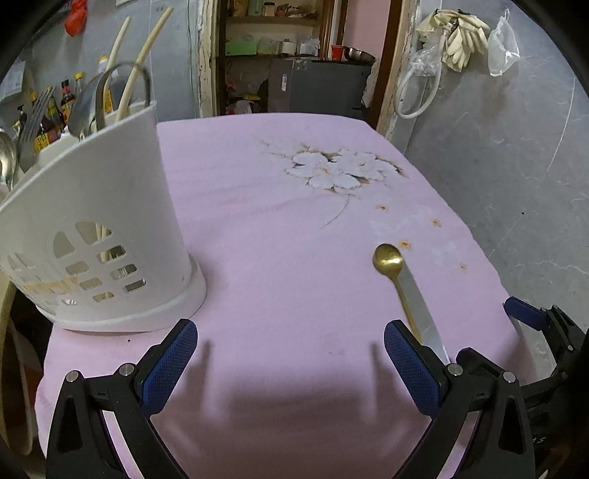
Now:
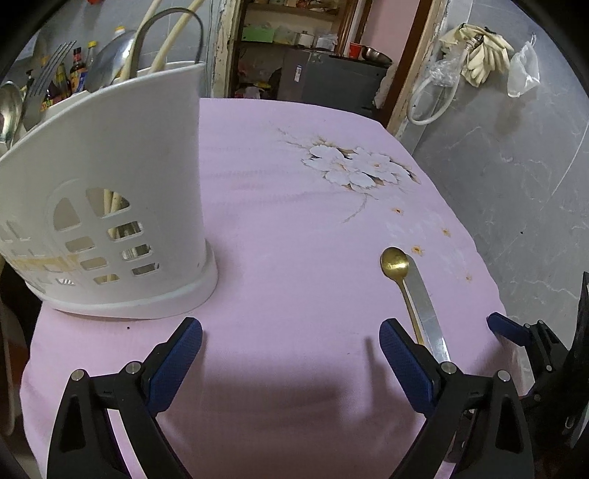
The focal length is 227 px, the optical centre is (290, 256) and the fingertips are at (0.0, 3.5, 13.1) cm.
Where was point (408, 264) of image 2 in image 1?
[402, 259]
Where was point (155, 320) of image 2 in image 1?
[151, 332]
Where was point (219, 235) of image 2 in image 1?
[205, 250]
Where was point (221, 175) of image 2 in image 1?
[207, 193]
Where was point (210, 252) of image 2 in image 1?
[195, 266]
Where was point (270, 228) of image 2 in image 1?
[254, 239]
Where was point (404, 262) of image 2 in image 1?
[398, 258]
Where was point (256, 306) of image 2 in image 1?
[243, 312]
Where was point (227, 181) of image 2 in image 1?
[213, 198]
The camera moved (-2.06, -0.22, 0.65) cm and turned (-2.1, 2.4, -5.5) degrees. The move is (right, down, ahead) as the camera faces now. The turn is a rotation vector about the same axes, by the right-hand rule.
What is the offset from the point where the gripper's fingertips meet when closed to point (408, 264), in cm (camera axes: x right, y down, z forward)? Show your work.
In image 1: (402, 259)
Lens distortion: too large to triangulate
Depth ≈ 18.4 cm
Right of the camera ≈ 10.6 cm
Down from the camera ≈ 0.7 cm
From the fingertips = (right, down, depth) - fingertips = (10.6, 0.7, 18.4) - (0.0, 3.5, 13.1) = (10.6, -2.8, 5.3) cm
Would the fingertips close on that exact spot? no
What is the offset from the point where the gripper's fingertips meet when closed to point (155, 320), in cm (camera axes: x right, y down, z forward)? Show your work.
In image 1: (151, 332)
Lens distortion: too large to triangulate
Depth ≈ 12.0 cm
Right of the camera ≈ -8.5 cm
Down from the camera ≈ 4.0 cm
From the fingertips = (right, down, depth) - fingertips = (-8.5, 4.0, 12.0) - (0.0, 3.5, 13.1) = (-8.5, 0.5, -1.1) cm
Would the fingertips close on that exact spot? no
